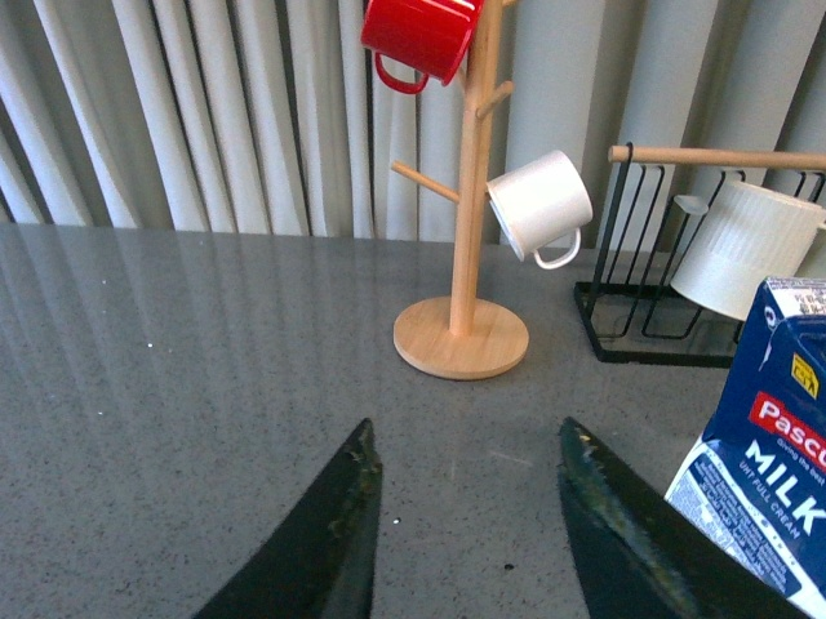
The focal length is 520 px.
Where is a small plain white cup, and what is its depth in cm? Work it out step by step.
Pixel: (758, 231)
Edges: (714, 310), (779, 193)
Span in pixels = √((779 − 714)² + (310 − 193)²) = 134 px
Physical span ≈ 10.0 cm
Depth = focal length × physical span ÷ span in pixels = 520 × 10.0 ÷ 134 = 38.8 cm
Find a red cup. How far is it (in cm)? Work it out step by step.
Pixel: (426, 35)
Edges: (367, 47), (467, 47)
Span in pixels = 467 − 367 = 100 px
Physical span ≈ 6.7 cm
Depth = focal length × physical span ÷ span in pixels = 520 × 6.7 ÷ 100 = 34.8 cm
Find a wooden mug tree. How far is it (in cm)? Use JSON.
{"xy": [460, 335], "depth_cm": 48.6}
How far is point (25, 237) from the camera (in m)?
0.696
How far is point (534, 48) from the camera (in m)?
0.559
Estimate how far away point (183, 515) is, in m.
0.320
